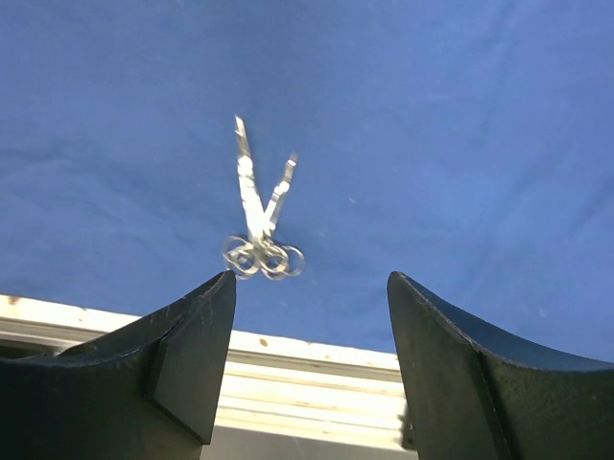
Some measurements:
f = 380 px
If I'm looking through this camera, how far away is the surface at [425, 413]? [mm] Depth: 101mm.
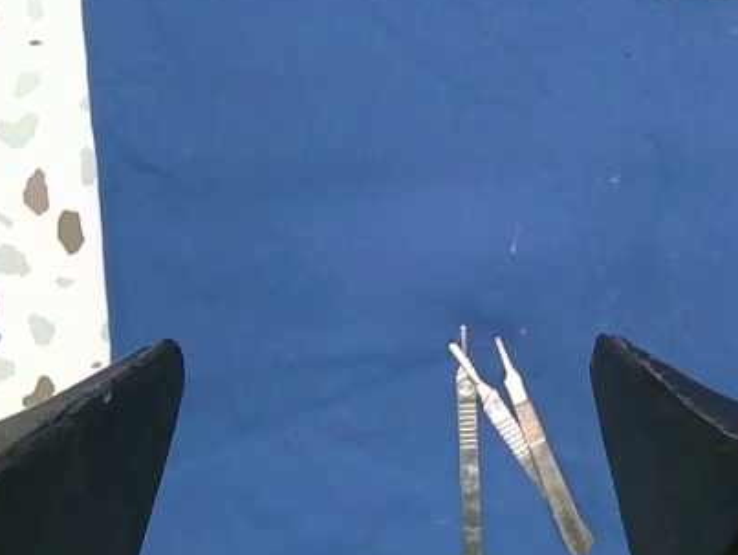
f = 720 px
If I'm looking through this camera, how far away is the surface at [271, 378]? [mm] Depth: 342mm.
